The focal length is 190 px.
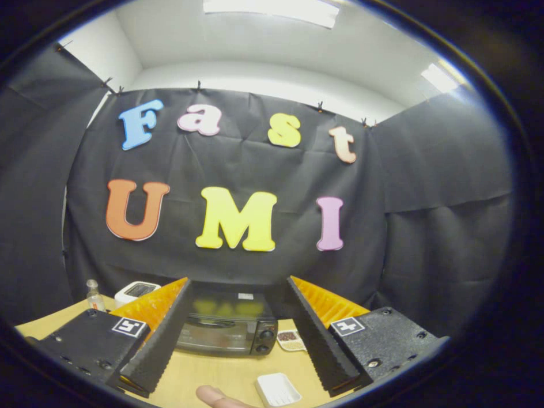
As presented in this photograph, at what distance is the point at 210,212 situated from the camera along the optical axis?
776 mm

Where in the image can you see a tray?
[277,390]

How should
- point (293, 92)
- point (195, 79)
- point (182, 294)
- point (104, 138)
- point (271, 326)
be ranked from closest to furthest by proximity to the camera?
point (182, 294) → point (271, 326) → point (104, 138) → point (195, 79) → point (293, 92)

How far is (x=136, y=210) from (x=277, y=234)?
650 mm

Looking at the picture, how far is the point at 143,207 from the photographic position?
2.193ft

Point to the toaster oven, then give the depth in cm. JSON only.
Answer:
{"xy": [225, 327], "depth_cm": 34.0}

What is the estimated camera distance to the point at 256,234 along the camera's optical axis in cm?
81.0

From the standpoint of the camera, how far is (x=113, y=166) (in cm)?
64.5

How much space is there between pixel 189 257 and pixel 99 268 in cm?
46.4

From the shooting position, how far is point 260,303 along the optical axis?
50.1 cm

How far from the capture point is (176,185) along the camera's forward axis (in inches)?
29.31

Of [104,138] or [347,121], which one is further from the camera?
[347,121]

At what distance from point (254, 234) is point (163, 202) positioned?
43.3cm

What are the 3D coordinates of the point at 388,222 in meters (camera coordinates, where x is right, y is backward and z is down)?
(0.739, -0.984, 0.120)

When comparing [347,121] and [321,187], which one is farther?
[347,121]

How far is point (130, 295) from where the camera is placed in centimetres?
38.7

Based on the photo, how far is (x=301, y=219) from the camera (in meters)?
0.888

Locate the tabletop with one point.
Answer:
(212, 375)

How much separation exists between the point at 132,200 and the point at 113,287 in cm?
48.7

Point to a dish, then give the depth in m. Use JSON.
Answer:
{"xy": [291, 340], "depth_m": 0.484}

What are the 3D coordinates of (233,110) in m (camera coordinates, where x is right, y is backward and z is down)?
(-0.198, -0.919, -0.613)
